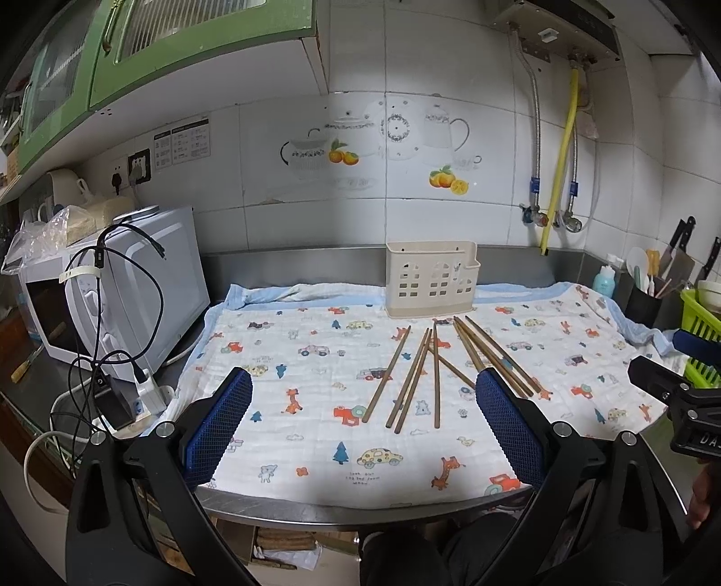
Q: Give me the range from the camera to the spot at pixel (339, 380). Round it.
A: 40 centimetres
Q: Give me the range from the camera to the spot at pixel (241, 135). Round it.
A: 51 centimetres
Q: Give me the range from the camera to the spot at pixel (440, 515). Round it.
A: 21 centimetres
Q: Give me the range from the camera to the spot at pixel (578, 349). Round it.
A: 43 centimetres
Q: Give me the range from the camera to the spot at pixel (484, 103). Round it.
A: 50 centimetres
